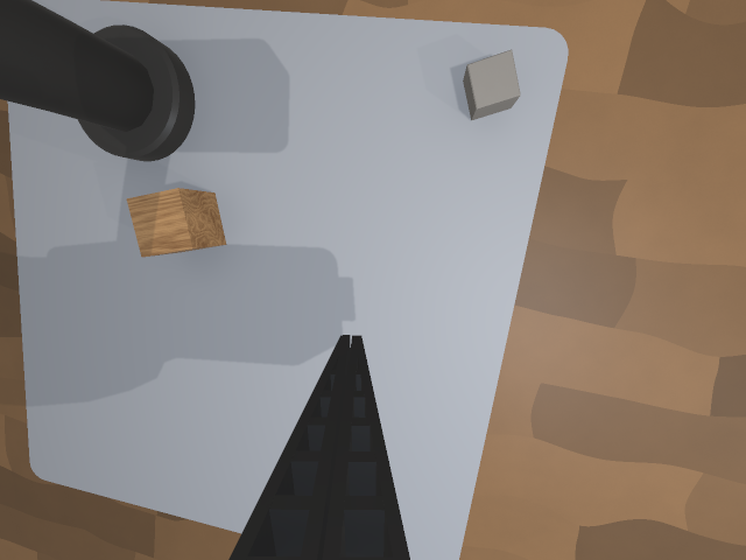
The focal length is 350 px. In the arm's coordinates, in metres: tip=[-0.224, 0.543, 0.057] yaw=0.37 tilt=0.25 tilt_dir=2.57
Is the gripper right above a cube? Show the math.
Cube: at (176, 222)
Where the gripper would land: (384, 290)
Error right in the picture ≈ -0.139 m
Error up in the picture ≈ 0.052 m
Picture right, in the arm's axes = (cos(yaw), sin(yaw)) = (cos(0.37), sin(0.37)) = (0.932, 0.362)
Picture up, in the arm's axes = (-sin(yaw), cos(yaw)) = (-0.362, 0.932)
Move = error right × picture right + error up × picture up = -0.139 × (0.932, 0.362) + 0.052 × (-0.362, 0.932) = (-0.148, -0.002) m
Target = tip + move = (-0.224, 0.543) + (-0.148, -0.002) = (-0.372, 0.541) m
Length of the move = √((-0.148)² + (-0.002)²) = 0.148 m
Lined up (within 0.02 m)? 0.148 ≥ 0.02, so no
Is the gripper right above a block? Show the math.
Block: at (491, 85)
Where the gripper would land: (384, 290)
Error right in the picture ≈ 0.066 m
Error up in the picture ≈ 0.132 m
Picture right, in the arm's axes = (cos(yaw), sin(yaw)) = (cos(0.37), sin(0.37)) = (0.932, 0.362)
Picture up, in the arm's axes = (-sin(yaw), cos(yaw)) = (-0.362, 0.932)
Move = error right × picture right + error up × picture up = 0.066 × (0.932, 0.362) + 0.132 × (-0.362, 0.932) = (0.014, 0.147) m
Target = tip + move = (-0.224, 0.543) + (0.014, 0.147) = (-0.210, 0.690) m
Length of the move = √(0.014² + 0.147²) = 0.148 m
Lined up (within 0.02 m)? 0.148 ≥ 0.02, so no
